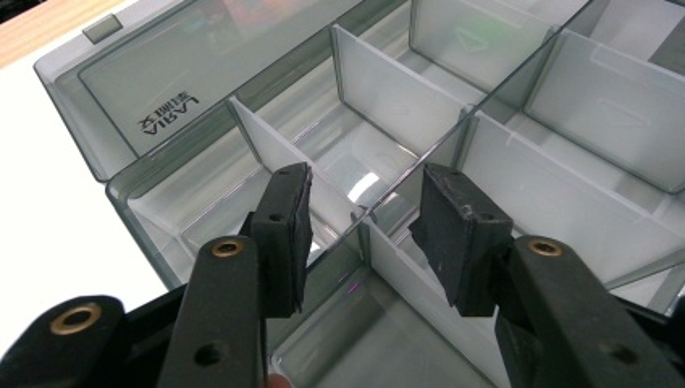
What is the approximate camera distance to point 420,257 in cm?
12.8

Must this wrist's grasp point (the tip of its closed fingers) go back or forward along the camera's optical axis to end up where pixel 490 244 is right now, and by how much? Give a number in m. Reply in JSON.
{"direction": "back", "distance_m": 0.049}

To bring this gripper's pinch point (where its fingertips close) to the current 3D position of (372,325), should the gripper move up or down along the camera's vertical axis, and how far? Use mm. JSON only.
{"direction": "down", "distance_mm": 43}

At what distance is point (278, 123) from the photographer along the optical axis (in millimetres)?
164

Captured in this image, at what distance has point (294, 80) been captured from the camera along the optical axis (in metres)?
0.140

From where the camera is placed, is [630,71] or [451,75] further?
[451,75]

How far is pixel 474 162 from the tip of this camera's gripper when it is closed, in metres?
0.039

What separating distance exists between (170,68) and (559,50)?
185 mm

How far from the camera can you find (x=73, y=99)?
7.41 inches

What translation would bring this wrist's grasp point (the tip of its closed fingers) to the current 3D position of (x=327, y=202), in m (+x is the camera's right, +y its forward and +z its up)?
(-0.015, 0.000, -0.001)

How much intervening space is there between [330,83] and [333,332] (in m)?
0.114

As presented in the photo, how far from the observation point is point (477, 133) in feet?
0.363

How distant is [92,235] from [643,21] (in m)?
0.242

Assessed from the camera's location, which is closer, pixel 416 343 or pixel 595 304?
pixel 595 304

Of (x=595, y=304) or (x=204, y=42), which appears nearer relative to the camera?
(x=595, y=304)

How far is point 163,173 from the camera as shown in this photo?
123 millimetres

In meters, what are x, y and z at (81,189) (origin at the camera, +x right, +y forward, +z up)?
(-0.120, 0.160, 0.002)

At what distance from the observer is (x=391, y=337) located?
0.116 metres

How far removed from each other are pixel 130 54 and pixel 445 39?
17.3 centimetres

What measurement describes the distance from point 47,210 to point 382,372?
160 millimetres

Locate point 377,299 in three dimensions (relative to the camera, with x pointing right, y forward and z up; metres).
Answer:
(0.012, 0.123, -0.037)

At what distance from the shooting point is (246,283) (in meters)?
0.053

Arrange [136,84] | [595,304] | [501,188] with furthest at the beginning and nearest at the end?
[136,84] > [501,188] > [595,304]

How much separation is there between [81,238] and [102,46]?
0.405ft

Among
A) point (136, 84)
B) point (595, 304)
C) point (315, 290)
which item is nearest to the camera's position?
point (595, 304)

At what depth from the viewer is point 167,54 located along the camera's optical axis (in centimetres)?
19.7

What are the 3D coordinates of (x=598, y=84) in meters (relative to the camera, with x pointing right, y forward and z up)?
(0.089, 0.121, 0.038)
